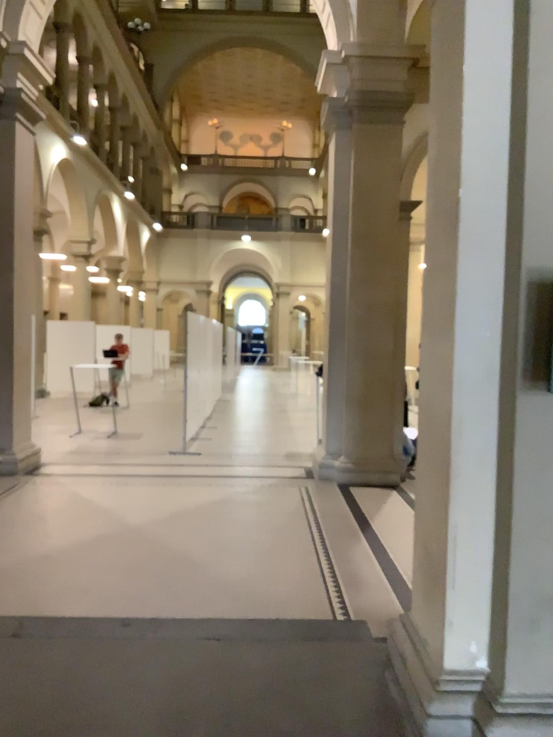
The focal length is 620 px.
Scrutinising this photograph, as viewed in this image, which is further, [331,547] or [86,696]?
[331,547]

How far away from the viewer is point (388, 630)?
3357mm

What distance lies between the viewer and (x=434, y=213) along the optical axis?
9.03ft

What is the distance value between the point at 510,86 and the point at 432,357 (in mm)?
1100

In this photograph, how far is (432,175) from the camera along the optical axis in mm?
2836

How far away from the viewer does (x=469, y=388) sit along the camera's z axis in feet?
7.81

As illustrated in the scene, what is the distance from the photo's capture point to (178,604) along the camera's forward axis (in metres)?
3.57

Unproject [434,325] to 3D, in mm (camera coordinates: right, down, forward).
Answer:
(682, -150, 2652)

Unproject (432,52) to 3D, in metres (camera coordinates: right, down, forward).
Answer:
(0.73, -1.45, 2.91)

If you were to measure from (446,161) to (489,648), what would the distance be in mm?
1919

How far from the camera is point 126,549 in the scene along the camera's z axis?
14.5 feet

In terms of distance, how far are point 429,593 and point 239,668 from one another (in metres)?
0.98

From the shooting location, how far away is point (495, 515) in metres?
2.36

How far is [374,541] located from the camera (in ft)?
15.8

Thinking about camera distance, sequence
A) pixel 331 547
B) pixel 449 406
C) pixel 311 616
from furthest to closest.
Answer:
1. pixel 331 547
2. pixel 311 616
3. pixel 449 406

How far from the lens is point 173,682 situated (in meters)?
2.80

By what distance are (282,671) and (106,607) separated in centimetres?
115

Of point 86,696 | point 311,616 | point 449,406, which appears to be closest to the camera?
point 449,406

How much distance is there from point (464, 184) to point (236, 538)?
10.9 ft

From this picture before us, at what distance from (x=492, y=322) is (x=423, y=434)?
2.39 ft

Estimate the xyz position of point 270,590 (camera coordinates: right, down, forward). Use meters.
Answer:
(-0.03, 1.42, 3.82)
